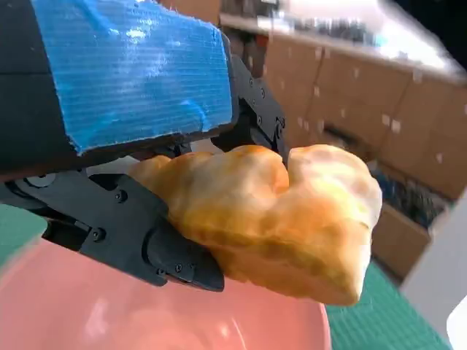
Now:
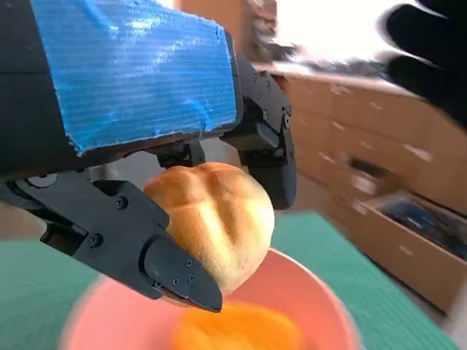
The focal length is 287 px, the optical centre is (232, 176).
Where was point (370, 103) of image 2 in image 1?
[352, 70]
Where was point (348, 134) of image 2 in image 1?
[327, 101]
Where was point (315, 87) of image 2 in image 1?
[298, 49]
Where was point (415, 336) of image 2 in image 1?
[383, 307]
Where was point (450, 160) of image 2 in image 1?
[423, 132]
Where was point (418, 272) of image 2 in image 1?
[381, 238]
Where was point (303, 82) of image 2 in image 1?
[286, 43]
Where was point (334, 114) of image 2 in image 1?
[315, 79]
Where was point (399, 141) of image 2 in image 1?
[376, 111]
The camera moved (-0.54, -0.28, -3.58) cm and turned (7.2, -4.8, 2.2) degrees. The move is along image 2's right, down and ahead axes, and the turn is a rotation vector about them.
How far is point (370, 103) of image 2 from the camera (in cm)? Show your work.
Same point in image 1: (352, 70)
Lens distortion: small
With the camera's turn undone = (352, 70) rotated by (-7.2, 4.8, -2.2) degrees = (372, 101)
Shift in x = 372 − 370 = 2 px, too small to triangulate
Depth ≈ 177.5 cm
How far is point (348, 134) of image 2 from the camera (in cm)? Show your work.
Same point in image 1: (327, 101)
Lens distortion: small
With the camera's turn undone = (327, 101) rotated by (-7.2, 4.8, -2.2) degrees = (349, 133)
Shift in x = 349 − 348 = 1 px, too small to triangulate
Depth ≈ 193.7 cm
